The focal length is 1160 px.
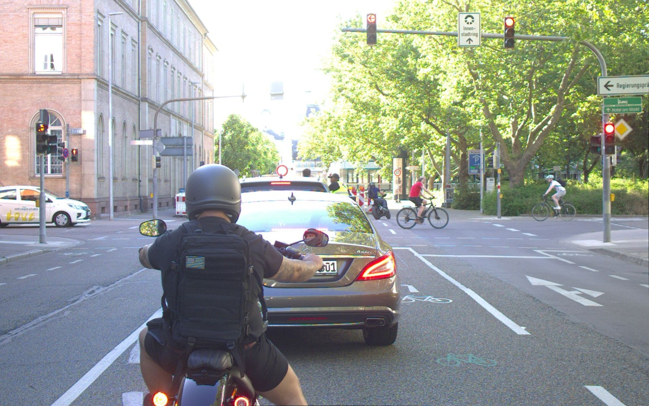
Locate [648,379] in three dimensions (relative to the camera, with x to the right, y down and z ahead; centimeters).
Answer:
(261, 143, 926)

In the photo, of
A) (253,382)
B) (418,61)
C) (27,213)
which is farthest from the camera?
(418,61)

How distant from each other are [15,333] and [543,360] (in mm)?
5619

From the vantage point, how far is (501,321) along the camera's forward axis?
1292 centimetres

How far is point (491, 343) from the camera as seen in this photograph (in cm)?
1116

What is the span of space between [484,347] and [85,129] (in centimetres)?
3907

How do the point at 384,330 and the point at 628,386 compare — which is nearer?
the point at 628,386

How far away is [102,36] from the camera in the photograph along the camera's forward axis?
48.3 meters

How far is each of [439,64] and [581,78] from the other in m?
8.76

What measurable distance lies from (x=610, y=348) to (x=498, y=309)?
10.8 ft

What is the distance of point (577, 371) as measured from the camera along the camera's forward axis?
9551mm

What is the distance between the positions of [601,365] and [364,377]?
2.14 m

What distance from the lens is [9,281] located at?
18693 millimetres

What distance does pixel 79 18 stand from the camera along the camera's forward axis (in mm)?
48285

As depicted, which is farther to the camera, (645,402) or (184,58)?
(184,58)

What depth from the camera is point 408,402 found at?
26.6ft

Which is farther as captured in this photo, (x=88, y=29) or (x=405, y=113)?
(x=405, y=113)

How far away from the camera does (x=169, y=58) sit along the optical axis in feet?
217

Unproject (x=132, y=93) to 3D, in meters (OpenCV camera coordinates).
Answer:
(-9.01, -4.95, 54.96)

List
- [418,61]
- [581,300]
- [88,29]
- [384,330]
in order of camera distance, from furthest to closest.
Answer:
[418,61] → [88,29] → [581,300] → [384,330]

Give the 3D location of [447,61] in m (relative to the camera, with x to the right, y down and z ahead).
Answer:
(6.37, -6.97, 59.18)

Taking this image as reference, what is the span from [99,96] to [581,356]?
40.0m

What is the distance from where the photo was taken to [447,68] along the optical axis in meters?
59.5
